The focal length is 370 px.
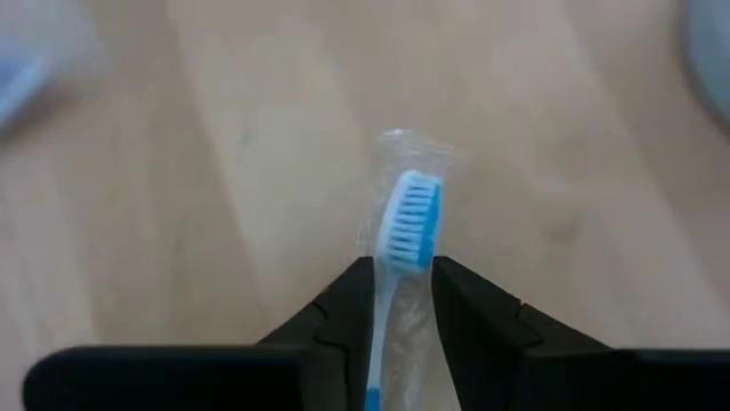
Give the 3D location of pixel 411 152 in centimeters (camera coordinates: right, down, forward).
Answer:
(1.5, -1.8, 12.4)

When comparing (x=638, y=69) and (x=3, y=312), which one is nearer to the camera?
(x=3, y=312)

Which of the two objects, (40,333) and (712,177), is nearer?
(40,333)

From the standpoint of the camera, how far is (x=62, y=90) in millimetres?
120

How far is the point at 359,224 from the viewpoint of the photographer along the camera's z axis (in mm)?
118

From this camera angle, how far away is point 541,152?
12.8 centimetres

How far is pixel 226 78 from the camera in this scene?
0.411 feet

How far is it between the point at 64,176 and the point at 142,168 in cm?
2.3

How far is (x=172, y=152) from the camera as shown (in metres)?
0.119

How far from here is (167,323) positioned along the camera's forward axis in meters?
0.108

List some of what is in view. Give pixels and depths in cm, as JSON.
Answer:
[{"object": "blue toothbrush", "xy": [408, 223], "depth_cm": 10.9}]

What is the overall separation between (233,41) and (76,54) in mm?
52

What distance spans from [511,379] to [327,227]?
7.1 centimetres

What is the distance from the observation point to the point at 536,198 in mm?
124

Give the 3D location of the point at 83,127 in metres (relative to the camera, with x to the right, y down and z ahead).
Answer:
(-0.091, -0.026, 0.118)

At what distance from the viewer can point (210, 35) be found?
0.128m
